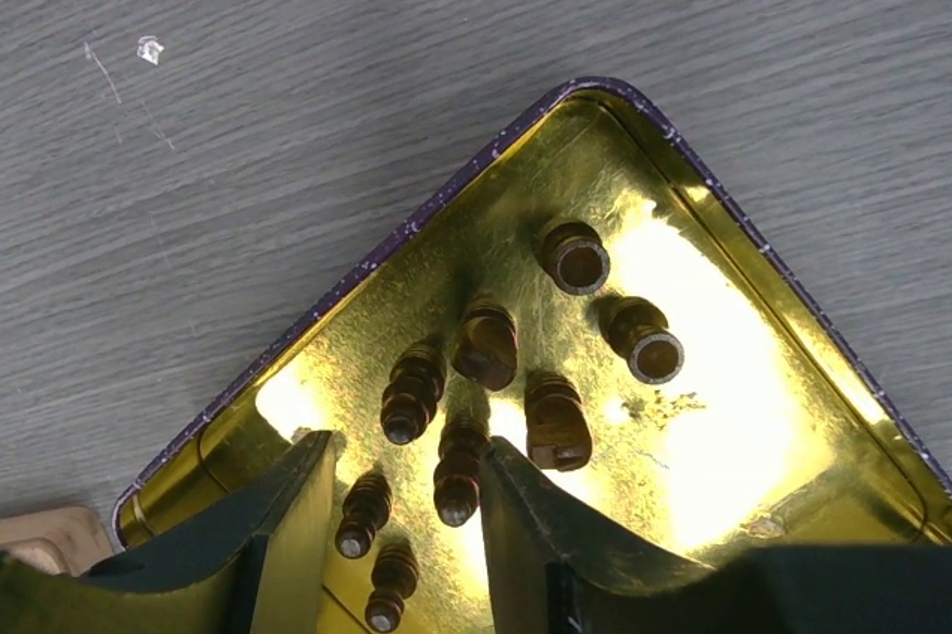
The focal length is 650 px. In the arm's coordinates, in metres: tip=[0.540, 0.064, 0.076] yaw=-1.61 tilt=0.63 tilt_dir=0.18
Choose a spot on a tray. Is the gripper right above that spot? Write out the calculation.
Tray: pixel (746, 449)
Going straight down, the gripper lands at: (411, 426)
Gap right in the image ~ 0.096 m
Gap up in the image ~ -0.017 m
Image right, in the arm's axes = (cos(yaw), sin(yaw)) = (cos(-1.61), sin(-1.61)) = (-0.039, -0.999)
Image up, in the arm's axes = (-sin(yaw), cos(yaw)) = (0.999, -0.039)
Move = gap right * image right + gap up * image up = 0.096 * (-0.039, -0.999) + (-0.017) * (0.999, -0.039) = (-0.021, -0.095) m
Target = tip + move = (0.540, 0.064) + (-0.021, -0.095) = (0.519, -0.031) m
Distance to move = sqrt((-0.021)**2 + (-0.095)**2) = 0.097 m
Lined up (within 0.02 m)? 0.097 >= 0.02, so no
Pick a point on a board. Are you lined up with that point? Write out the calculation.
Board: pixel (14, 531)
Going straight down, the gripper lands at: (411, 426)
Gap right in the image ~ -0.151 m
Gap up in the image ~ -0.061 m
Image right, in the arm's axes = (cos(yaw), sin(yaw)) = (cos(-1.61), sin(-1.61)) = (-0.039, -0.999)
Image up, in the arm's axes = (-sin(yaw), cos(yaw)) = (0.999, -0.039)
Move = gap right * image right + gap up * image up = -0.151 * (-0.039, -0.999) + (-0.061) * (0.999, -0.039) = (-0.055, 0.153) m
Target = tip + move = (0.540, 0.064) + (-0.055, 0.153) = (0.485, 0.217) m
Distance to move = sqrt((-0.055)**2 + 0.153**2) = 0.163 m
Lined up (within 0.02 m)? 0.163 >= 0.02, so no
